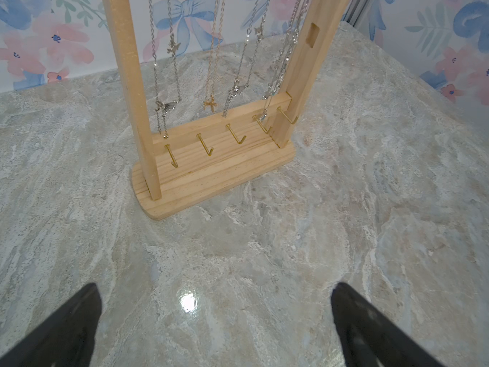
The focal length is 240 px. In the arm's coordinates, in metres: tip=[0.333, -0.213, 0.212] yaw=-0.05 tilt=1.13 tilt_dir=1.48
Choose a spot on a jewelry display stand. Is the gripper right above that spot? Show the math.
Jewelry display stand: pixel (214, 166)
Going straight down, the gripper lands at: (199, 330)
Error right in the picture ≈ 0.012 m
Error up in the picture ≈ 0.183 m
Picture right, in the arm's axes = (cos(yaw), sin(yaw)) = (cos(-0.05), sin(-0.05)) = (0.999, -0.050)
Picture up, in the arm's axes = (-sin(yaw), cos(yaw)) = (0.050, 0.999)
Move = error right × picture right + error up × picture up = 0.012 × (0.999, -0.050) + 0.183 × (0.050, 0.999) = (0.021, 0.182) m
New position = tip + move = (0.333, -0.213) + (0.021, 0.182) = (0.354, -0.031) m
Length of the move = √(0.021² + 0.182²) = 0.183 m
Lined up (within 0.02 m)? 0.183 ≥ 0.02, so no
